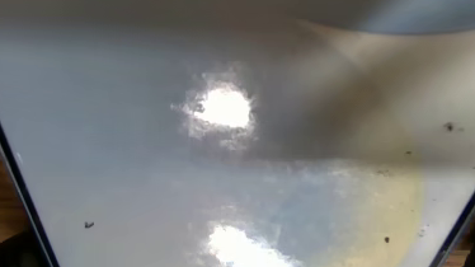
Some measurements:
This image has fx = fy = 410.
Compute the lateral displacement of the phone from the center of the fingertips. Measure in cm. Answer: right by 0.3 centimetres
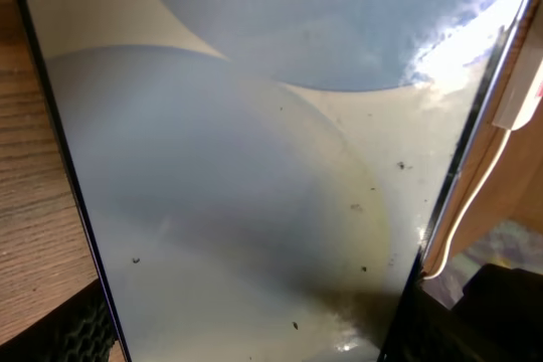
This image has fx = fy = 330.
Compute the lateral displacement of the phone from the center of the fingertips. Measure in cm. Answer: right by 0.6 centimetres
